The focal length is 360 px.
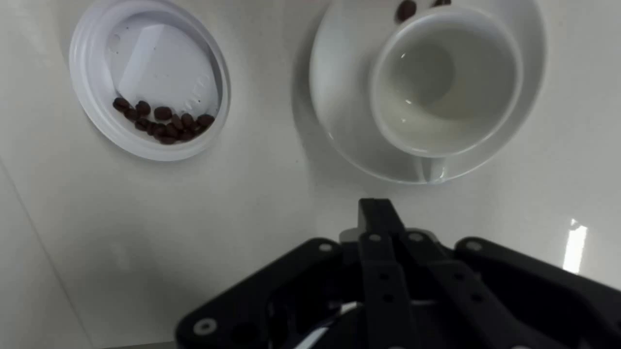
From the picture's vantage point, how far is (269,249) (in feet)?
0.85

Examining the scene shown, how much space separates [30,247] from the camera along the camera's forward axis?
282mm

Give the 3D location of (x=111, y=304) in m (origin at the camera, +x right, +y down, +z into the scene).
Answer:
(-0.168, 0.108, 0.299)

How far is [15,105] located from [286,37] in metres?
0.19

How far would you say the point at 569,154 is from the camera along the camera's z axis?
211 mm

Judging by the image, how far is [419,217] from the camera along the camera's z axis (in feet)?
0.78

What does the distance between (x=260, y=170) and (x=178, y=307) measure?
0.15 m

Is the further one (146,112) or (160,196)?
(160,196)

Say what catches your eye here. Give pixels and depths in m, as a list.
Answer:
- small handle (433, 169): 0.206 m
- saucer (340, 82): 0.191 m
- cup (446, 87): 0.192 m
- white lid (165, 62): 0.212 m

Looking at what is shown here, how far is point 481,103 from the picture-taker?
0.17m

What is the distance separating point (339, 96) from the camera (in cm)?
19.4

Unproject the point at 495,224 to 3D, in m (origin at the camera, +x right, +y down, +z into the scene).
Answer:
(0.120, 0.031, 0.234)

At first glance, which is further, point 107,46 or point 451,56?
point 107,46

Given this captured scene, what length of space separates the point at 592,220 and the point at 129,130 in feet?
0.98

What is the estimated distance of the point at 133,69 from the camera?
215 millimetres

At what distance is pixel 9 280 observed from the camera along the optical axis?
298mm

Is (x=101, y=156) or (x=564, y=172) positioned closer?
(x=564, y=172)

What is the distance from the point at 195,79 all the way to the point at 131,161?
0.252 feet
